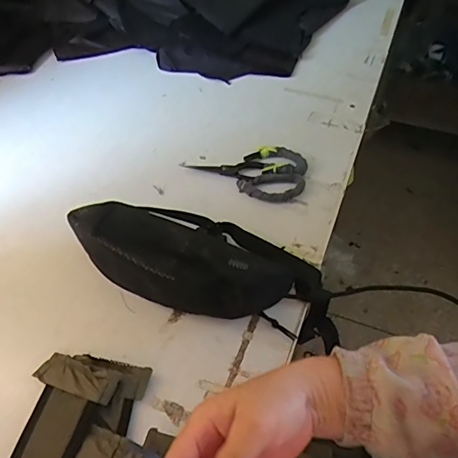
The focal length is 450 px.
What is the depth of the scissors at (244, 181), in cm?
68.3
